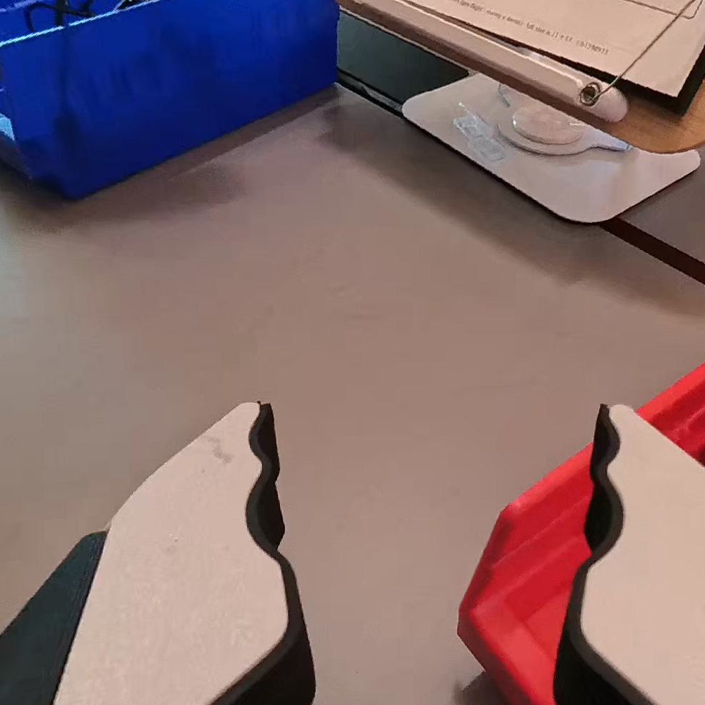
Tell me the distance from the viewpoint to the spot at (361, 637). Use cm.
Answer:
Around 23.1cm.
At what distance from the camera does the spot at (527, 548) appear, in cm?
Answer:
About 17.7cm from the camera.
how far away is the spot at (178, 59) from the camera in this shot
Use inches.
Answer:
That's 18.2in.
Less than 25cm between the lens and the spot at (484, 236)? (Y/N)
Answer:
N
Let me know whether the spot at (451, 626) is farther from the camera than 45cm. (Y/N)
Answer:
N
